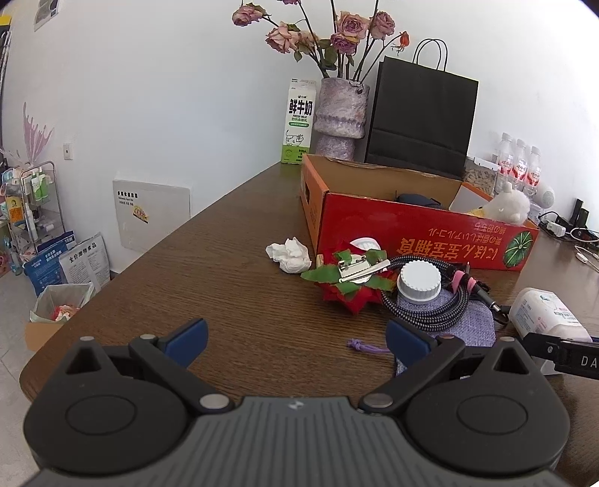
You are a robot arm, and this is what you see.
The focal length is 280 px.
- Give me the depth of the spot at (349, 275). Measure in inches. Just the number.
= 8.4
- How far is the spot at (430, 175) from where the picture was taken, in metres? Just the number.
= 0.476
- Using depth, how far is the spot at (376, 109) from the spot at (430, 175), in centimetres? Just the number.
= 24.2
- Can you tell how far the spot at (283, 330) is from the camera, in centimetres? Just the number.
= 19.6
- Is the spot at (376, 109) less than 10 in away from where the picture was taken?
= Nope.
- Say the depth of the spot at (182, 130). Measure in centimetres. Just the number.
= 83.9
